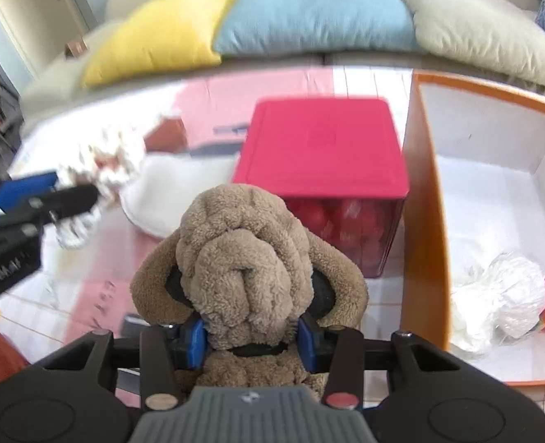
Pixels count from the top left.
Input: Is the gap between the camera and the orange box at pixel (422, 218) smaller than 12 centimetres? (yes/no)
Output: No
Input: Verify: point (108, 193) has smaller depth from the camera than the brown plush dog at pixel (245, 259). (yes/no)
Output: No
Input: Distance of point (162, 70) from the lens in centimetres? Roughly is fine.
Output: 64 centimetres
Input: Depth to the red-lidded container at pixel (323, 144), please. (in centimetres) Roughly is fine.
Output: 22 centimetres
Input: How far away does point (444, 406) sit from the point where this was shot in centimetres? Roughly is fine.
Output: 5 centimetres
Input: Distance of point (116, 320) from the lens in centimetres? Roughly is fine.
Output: 29 centimetres
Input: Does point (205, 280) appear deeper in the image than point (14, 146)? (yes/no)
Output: No
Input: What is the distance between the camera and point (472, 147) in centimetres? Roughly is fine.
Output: 33 centimetres
